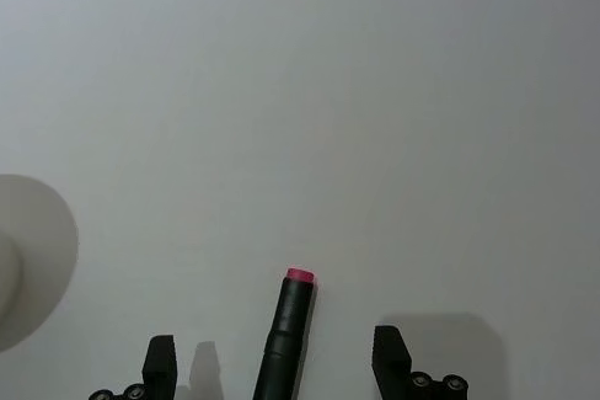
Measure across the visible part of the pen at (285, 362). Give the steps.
Actual span ≈ 1.8 cm
Edge pixels: (263, 357), (303, 367)
Apparent span = √((303 − 263)² + (367 − 357)²) = 41 px
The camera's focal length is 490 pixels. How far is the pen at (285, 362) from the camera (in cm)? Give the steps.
Distance from the camera = focal length × actual span ÷ apparent span = 490 × 1.8 ÷ 41 = 21.5 cm
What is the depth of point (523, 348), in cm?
21.2
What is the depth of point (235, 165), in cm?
25.7
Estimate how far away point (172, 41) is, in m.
0.293
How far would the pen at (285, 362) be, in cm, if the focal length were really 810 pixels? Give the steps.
Distance from the camera = focal length × actual span ÷ apparent span = 810 × 1.8 ÷ 41 = 35.6 cm
